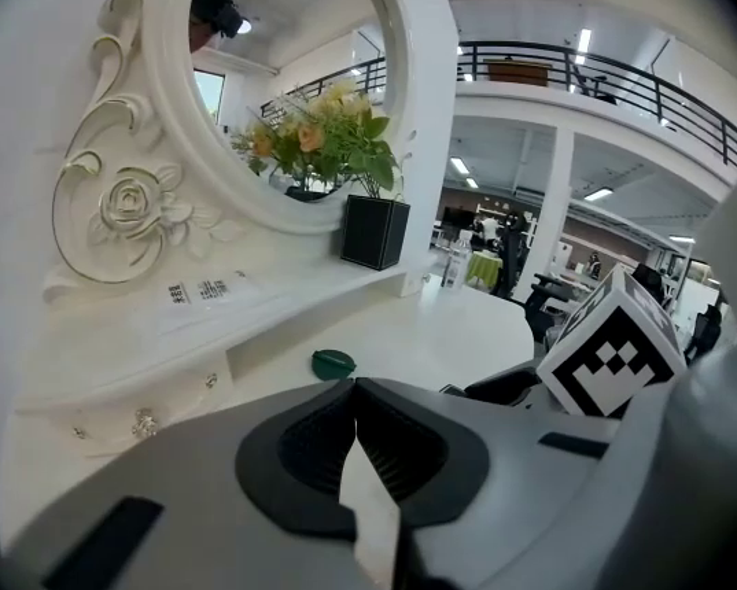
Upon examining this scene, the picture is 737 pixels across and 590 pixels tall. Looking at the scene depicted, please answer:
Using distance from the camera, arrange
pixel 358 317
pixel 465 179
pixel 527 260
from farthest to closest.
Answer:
pixel 465 179 > pixel 527 260 > pixel 358 317

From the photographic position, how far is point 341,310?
0.39 metres

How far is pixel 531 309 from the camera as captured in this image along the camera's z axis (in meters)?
1.30

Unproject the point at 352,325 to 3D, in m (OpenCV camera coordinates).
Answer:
(-0.028, 0.053, 0.352)

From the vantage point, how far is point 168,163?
0.420ft

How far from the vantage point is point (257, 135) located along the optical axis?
0.833ft

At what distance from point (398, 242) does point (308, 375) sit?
0.27 metres

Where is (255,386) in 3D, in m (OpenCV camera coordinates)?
(-0.123, 0.104, 0.202)

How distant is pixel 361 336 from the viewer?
329 mm

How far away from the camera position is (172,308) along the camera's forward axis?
138mm

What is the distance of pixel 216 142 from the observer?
14.9cm

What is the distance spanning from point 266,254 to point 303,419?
26.3 cm

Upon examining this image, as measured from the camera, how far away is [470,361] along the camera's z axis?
1.030ft

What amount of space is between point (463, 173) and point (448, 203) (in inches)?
32.19

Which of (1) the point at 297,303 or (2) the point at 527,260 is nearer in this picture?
(1) the point at 297,303

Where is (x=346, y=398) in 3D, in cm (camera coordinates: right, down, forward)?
(-1.0, 5.1, 9.6)

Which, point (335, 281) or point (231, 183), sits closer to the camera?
point (231, 183)

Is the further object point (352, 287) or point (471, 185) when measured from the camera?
point (471, 185)

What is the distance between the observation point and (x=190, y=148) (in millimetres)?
134

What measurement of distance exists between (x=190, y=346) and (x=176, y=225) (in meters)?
0.14

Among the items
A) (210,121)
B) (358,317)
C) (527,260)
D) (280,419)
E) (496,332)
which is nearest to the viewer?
(280,419)

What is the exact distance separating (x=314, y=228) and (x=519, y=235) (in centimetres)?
160.5

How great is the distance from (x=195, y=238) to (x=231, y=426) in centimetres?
22.3
